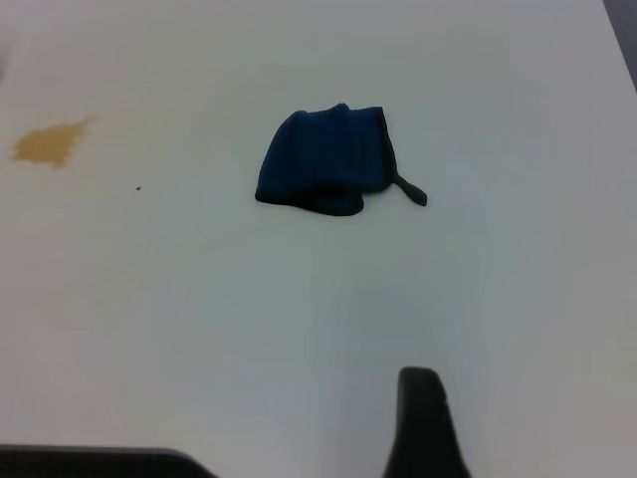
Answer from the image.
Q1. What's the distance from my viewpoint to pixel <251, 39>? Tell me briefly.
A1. The depth is 70.6cm.

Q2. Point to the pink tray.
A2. I don't see a pink tray.

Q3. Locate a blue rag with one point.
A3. <324, 159>

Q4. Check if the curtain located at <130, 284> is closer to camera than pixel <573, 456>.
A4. I can't answer that: there isn't a curtain in the photo.

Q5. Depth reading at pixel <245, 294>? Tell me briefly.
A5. Somewhere near 53.0cm.

